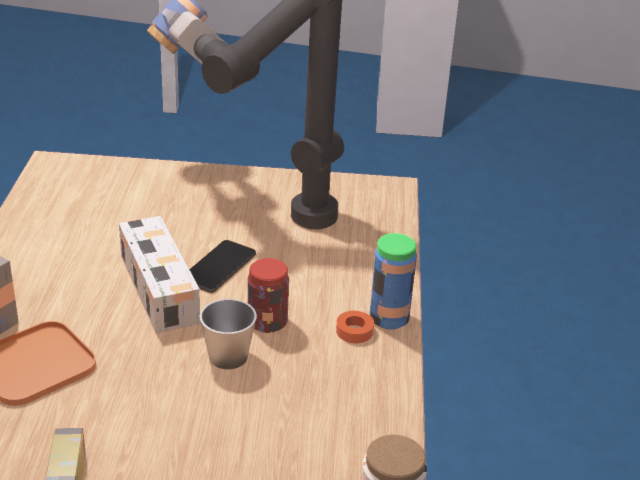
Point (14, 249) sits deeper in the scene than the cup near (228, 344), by 0.27 m.
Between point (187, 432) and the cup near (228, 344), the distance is 0.15 m.
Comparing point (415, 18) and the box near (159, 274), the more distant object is point (415, 18).
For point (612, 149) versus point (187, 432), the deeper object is point (612, 149).
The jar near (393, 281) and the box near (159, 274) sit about 0.37 m from each other.
